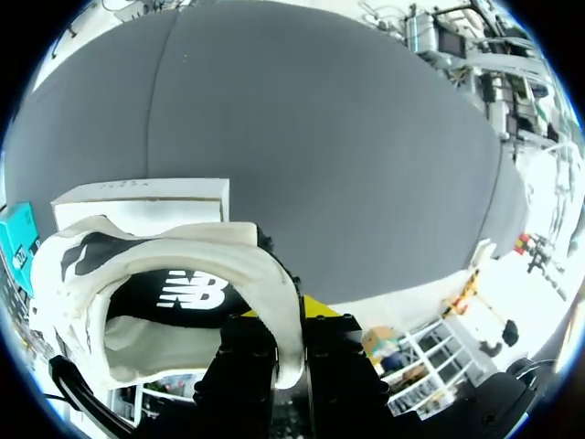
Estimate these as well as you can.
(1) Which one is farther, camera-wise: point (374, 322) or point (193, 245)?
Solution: Point (374, 322).
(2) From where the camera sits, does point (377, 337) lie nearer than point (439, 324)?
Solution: Yes.
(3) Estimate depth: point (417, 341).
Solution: Around 2.77 m.
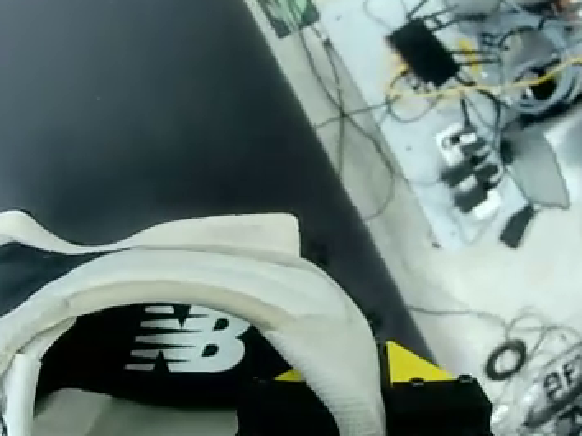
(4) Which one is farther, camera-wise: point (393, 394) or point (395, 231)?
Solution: Point (395, 231).
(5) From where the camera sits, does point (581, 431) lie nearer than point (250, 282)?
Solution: No.
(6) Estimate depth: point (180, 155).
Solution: Around 0.25 m.
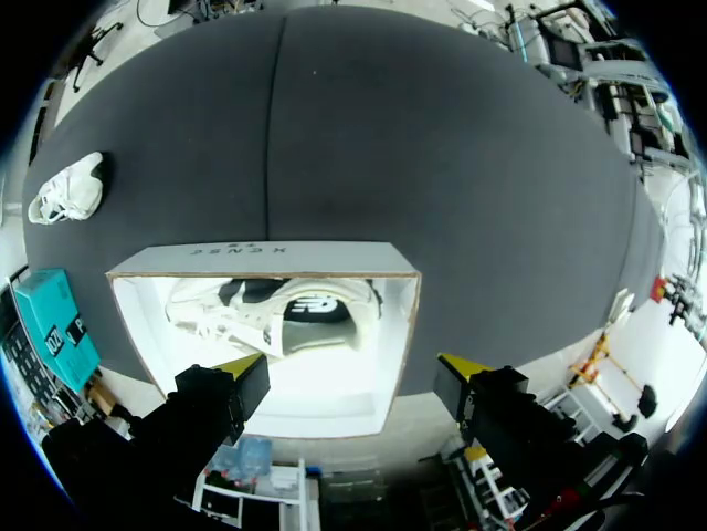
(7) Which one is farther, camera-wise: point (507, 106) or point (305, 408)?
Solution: Point (305, 408).
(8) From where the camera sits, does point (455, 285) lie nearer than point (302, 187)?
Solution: No.
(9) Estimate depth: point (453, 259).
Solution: Around 0.32 m.
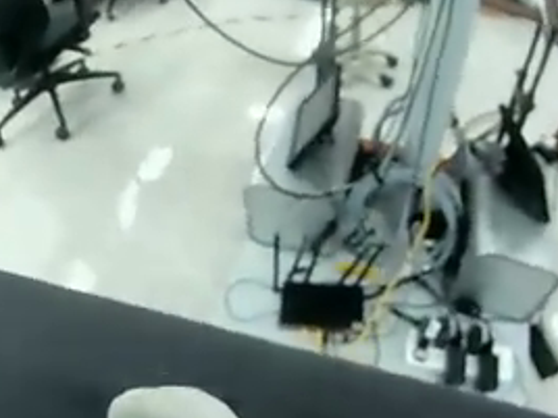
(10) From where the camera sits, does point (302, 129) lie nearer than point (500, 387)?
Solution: No.
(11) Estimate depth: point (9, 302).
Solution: Around 0.32 m.
